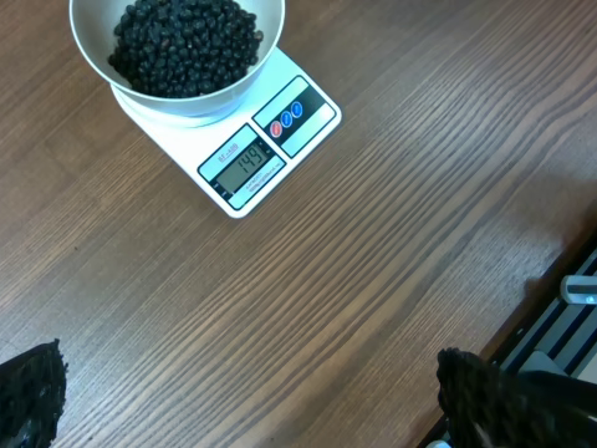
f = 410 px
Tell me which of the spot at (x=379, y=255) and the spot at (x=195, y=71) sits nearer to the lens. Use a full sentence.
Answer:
Depth-wise, of the spot at (x=379, y=255) and the spot at (x=195, y=71), the nearer is the spot at (x=195, y=71).
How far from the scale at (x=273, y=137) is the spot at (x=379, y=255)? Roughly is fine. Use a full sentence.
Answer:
The spot at (x=379, y=255) and the scale at (x=273, y=137) are 15 centimetres apart.
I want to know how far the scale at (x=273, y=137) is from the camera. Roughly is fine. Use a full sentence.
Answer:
The z-distance from the camera to the scale at (x=273, y=137) is 38 centimetres.
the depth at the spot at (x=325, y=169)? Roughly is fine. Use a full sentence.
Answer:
In this image, the depth of the spot at (x=325, y=169) is roughly 41 centimetres.
